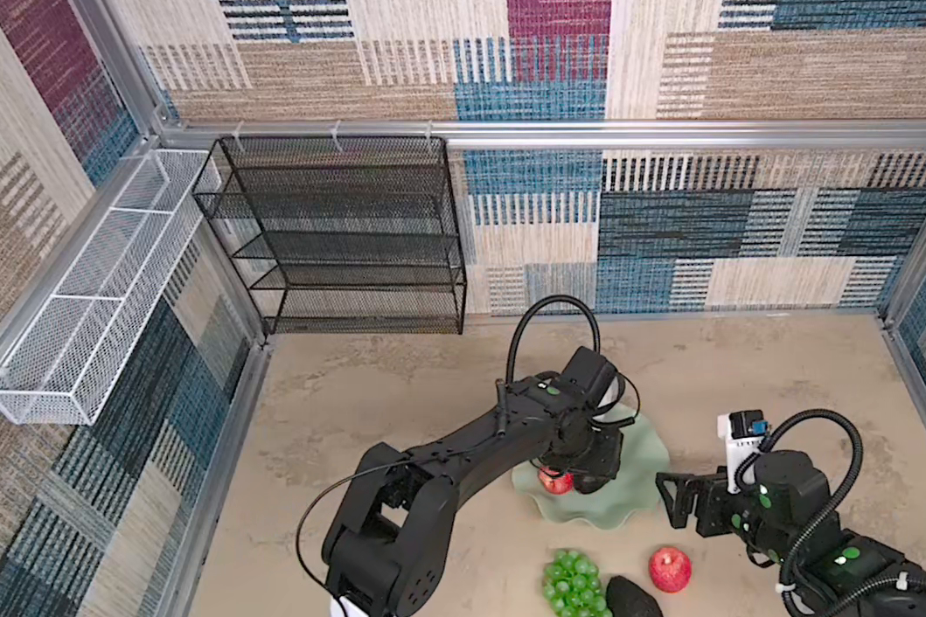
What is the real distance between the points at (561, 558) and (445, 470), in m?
0.375
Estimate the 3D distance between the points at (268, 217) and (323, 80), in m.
0.268
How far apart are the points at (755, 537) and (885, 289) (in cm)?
74.6
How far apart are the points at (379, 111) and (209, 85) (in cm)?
22.9
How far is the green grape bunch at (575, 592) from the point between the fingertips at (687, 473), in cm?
21.4
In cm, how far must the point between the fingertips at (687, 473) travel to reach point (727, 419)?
12.1
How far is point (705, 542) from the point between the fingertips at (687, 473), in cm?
15.7
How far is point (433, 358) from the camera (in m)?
1.179
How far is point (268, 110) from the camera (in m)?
0.945
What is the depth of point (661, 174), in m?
1.056
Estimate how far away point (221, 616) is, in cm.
90.1
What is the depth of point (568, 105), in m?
0.952
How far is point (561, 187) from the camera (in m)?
1.071
